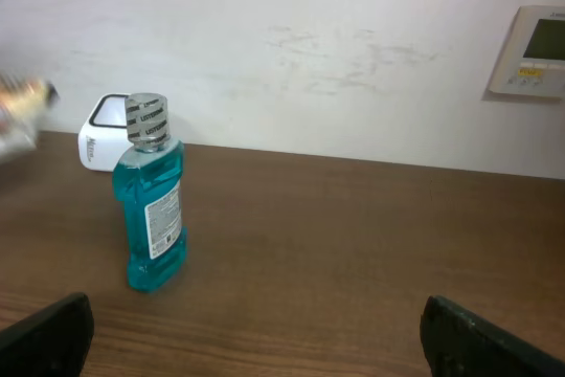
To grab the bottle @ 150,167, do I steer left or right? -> left
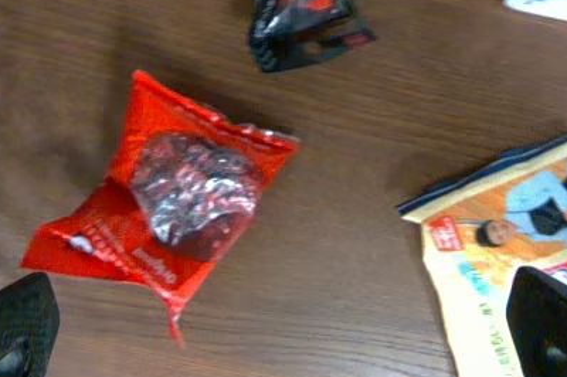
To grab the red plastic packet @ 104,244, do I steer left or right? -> left
